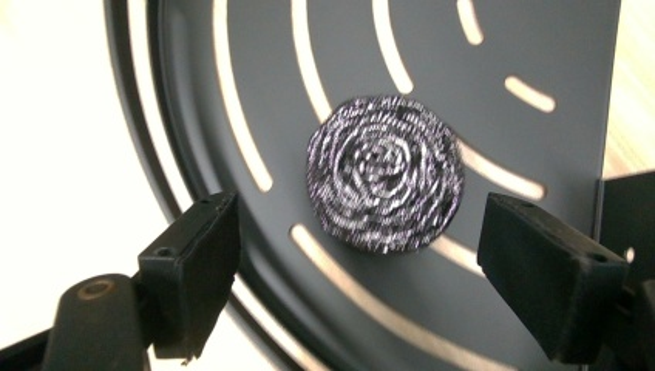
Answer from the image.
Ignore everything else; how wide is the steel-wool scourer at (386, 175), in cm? about 5.6 cm
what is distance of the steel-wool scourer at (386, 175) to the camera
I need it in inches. about 4.7 in
